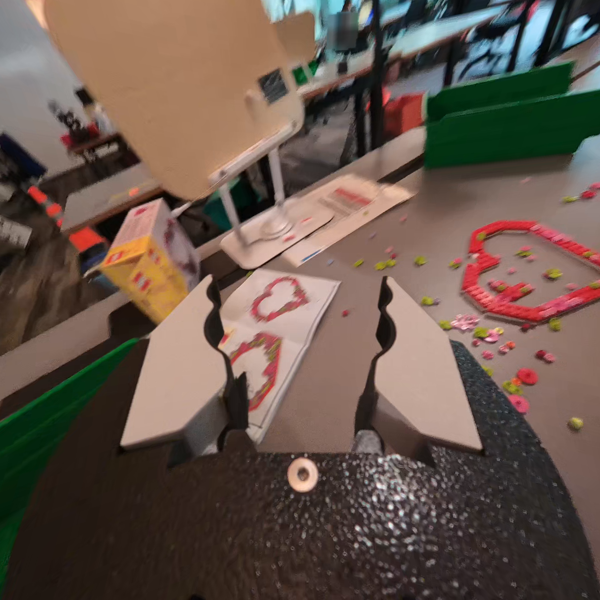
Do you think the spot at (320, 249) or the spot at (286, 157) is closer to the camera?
the spot at (320, 249)

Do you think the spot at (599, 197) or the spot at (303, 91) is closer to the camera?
the spot at (599, 197)

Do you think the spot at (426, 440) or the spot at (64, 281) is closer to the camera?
the spot at (426, 440)

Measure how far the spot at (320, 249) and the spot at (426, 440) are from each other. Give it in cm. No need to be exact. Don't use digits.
forty-three centimetres

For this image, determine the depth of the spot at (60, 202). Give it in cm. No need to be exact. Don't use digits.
four hundred twenty centimetres

